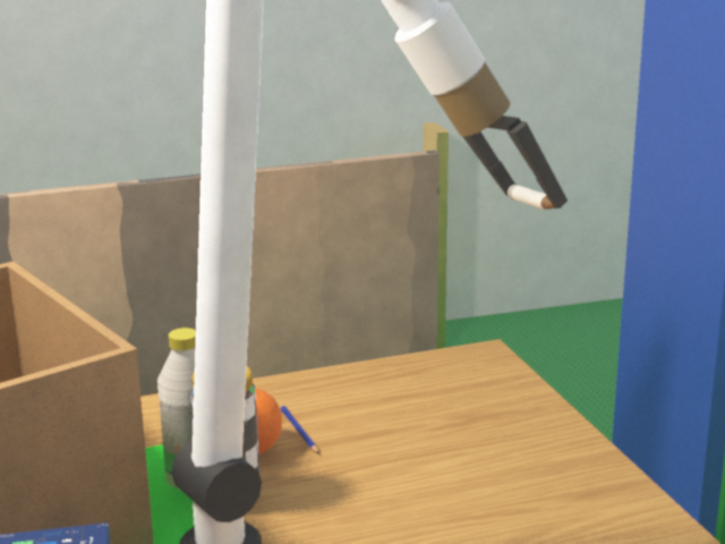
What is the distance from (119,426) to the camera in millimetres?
1153

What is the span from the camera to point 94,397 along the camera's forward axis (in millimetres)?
1127

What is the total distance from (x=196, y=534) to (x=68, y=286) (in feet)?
2.201

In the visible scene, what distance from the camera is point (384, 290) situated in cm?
189.6

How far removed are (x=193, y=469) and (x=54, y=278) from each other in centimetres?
68.0

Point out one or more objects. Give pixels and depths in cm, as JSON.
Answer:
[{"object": "marker", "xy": [529, 197], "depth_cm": 128.5}, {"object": "pencil", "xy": [299, 428], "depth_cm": 143.0}]

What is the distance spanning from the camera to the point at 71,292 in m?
1.730

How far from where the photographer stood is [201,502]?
3.633ft

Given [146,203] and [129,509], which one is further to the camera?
[146,203]

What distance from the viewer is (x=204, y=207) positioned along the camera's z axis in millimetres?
1044

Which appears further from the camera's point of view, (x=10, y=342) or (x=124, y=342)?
(x=10, y=342)

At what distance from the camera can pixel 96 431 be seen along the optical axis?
1139mm

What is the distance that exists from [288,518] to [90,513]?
21.4 cm

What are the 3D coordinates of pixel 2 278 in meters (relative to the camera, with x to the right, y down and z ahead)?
(-0.405, 0.007, 1.350)

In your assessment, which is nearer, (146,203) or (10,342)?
(10,342)

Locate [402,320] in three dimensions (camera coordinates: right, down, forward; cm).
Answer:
(6.5, 7.8, 192.5)

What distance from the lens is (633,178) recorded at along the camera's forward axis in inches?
99.38

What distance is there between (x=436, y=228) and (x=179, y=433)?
719 mm
